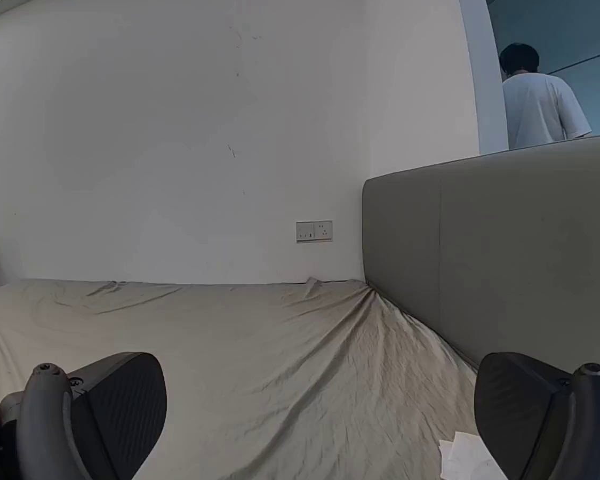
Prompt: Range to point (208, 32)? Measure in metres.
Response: roughly 1.31m

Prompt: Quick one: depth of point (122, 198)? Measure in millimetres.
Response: roughly 1379mm

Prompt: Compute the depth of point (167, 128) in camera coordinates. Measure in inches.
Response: roughly 54in

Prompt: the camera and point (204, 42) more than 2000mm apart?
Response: no

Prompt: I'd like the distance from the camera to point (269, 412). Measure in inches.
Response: roughly 22in

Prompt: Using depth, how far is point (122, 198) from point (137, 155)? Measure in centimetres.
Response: roughly 23cm

